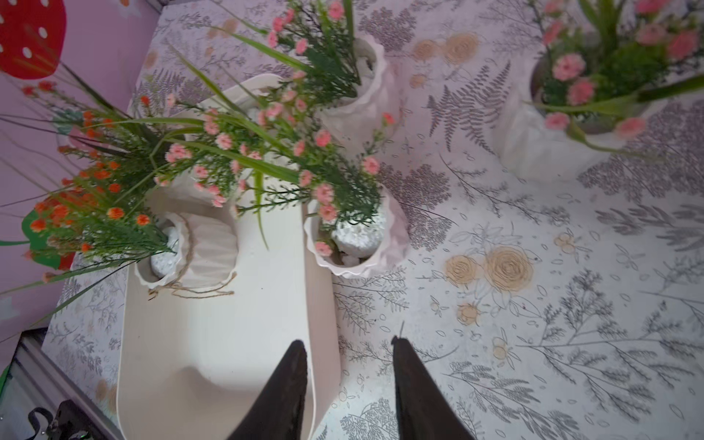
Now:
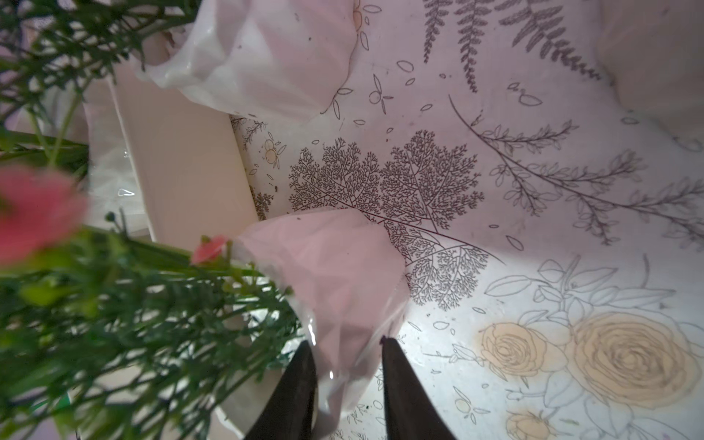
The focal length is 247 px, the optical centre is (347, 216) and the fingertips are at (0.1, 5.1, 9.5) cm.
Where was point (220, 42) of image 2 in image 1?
[363, 106]
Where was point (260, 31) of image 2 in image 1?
[376, 107]
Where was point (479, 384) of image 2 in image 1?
[444, 291]
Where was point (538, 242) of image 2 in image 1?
[473, 216]
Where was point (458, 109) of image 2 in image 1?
[442, 157]
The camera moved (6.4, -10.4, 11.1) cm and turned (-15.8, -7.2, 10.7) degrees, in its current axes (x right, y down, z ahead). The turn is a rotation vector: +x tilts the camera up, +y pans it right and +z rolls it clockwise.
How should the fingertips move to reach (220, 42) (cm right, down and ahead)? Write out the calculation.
In image 1: (363, 106)
Lens distortion: small
Without the rotation = (363, 106) rotated by (15.8, 7.2, -10.7) degrees = (368, 4)
Shift in x = 368 - 220 = 148 px
Pixels from centre = 368 - 347 = 21 px
Depth = (focal length × move right - pixels from centre × move ahead) / shift = (247 × 6.4 - 21 × 11.1) / 148 = (1580.8 - 233.1) / 148 = 1347.7 / 148 = 9.1 cm
Right of the camera ≈ -4.7 cm
Down from the camera ≈ -6.0 cm
Offset = (right, down, depth) - fingertips = (-4.7, -6.0, 9.1) - (0.1, 5.1, 9.5) = (-4.8, -11.1, -0.4) cm
Would closing now pinch that exact spot? no
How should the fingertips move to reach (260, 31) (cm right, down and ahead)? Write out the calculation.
In image 1: (376, 107)
Lens distortion: small
Without the rotation = (376, 107) rotated by (15.8, 7.2, -10.7) degrees = (384, 1)
Shift in x = 384 - 260 = 124 px
Pixels from centre = 384 - 347 = 37 px
Depth = (focal length × move right - pixels from centre × move ahead) / shift = (247 × 6.4 - 37 × 11.1) / 124 = (1580.8 - 410.7) / 124 = 1170.1 / 124 = 9.4 cm
Right of the camera ≈ -3.3 cm
Down from the camera ≈ -6.6 cm
Offset = (right, down, depth) - fingertips = (-3.3, -6.6, 9.4) - (0.1, 5.1, 9.5) = (-3.4, -11.7, -0.1) cm
Would closing now pinch that exact spot? no
